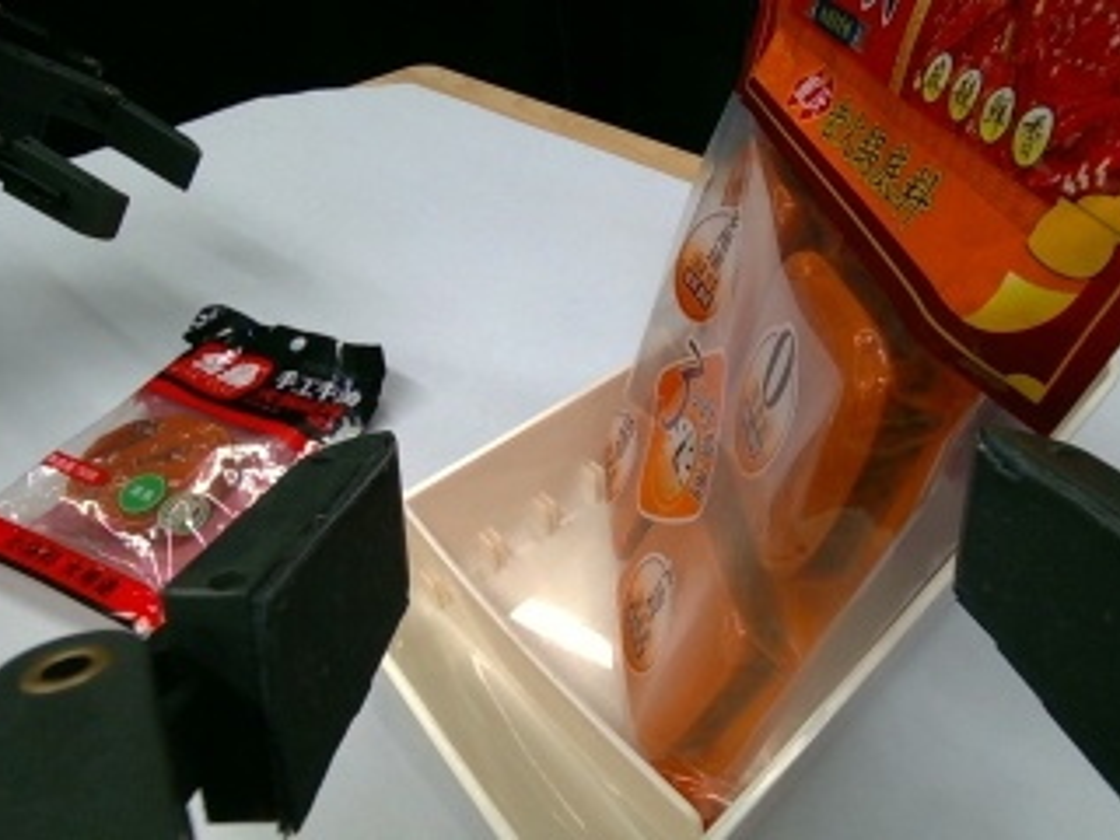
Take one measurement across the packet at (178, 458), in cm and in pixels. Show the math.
True size ≈ 15.0 cm
Endpoints: (51, 582), (307, 334)
Size in pixels = √((307 − 51)² + (582 − 334)²) = 356 px
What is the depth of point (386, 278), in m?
0.440
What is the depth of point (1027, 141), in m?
0.117
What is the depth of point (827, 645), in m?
0.161
